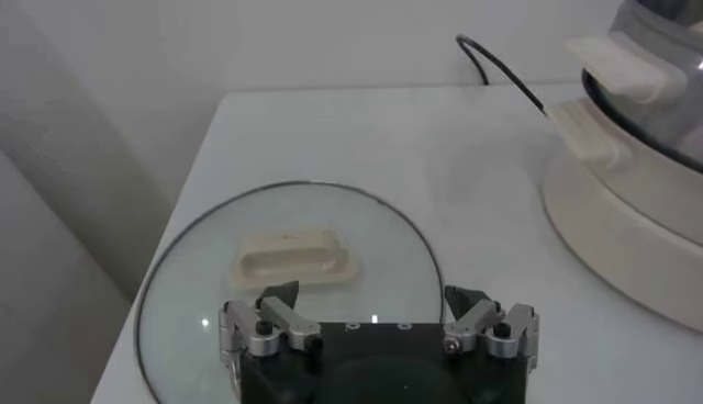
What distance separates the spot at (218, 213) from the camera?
Approximately 39.8 cm.
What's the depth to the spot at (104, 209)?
Approximately 74.9 cm.
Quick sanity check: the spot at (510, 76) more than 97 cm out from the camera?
No.
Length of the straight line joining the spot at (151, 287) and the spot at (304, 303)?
Approximately 14.6 cm.
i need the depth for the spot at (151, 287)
Approximately 33.3 cm.
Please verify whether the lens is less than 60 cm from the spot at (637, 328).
Yes.
